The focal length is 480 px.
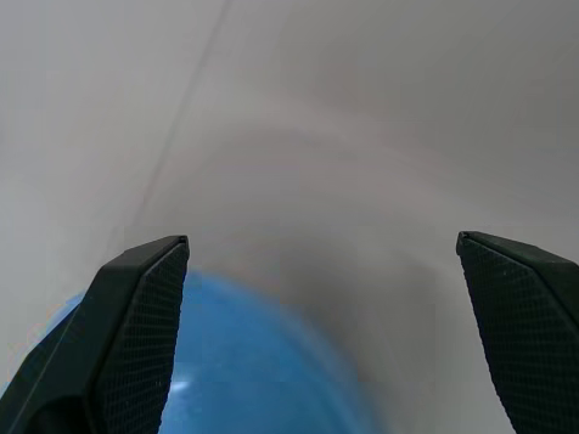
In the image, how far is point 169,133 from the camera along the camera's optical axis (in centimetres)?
22.1

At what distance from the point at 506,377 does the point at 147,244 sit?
0.227 feet

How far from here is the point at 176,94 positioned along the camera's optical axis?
0.723 feet

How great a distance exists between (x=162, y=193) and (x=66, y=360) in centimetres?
16.5

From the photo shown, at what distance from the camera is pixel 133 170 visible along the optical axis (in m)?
0.232

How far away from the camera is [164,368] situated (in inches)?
3.30

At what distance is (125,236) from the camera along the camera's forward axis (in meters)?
0.231

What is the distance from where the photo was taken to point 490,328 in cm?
8.9

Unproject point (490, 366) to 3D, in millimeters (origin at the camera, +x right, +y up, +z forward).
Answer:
(37, -27, 89)

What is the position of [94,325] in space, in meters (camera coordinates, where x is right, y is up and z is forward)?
(-0.026, -0.015, 0.064)

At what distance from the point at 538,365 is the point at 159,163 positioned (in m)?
0.185

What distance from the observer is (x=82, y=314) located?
6.6 cm

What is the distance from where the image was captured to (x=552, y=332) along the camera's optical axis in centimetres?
6.9

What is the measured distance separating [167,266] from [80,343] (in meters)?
0.026

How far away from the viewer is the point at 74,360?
0.060m

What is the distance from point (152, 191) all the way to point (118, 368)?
0.169 meters

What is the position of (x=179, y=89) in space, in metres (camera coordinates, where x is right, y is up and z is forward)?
(-0.051, 0.059, 0.219)
